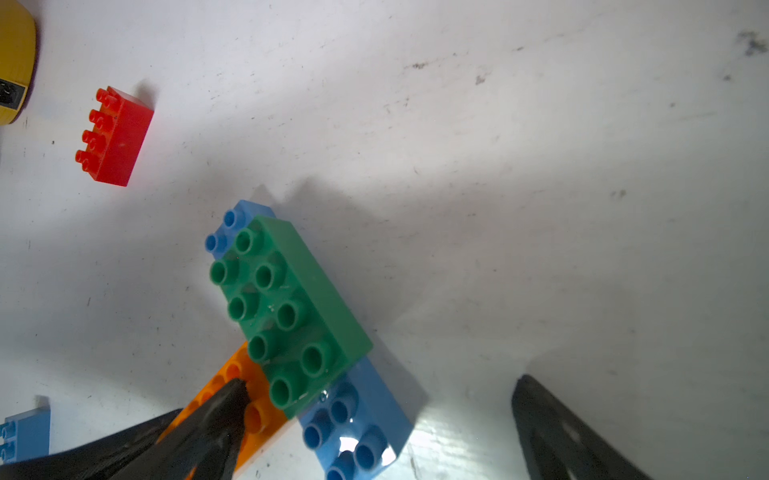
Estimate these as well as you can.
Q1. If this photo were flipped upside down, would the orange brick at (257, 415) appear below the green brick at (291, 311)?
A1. no

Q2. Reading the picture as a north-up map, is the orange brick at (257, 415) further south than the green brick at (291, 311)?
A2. yes

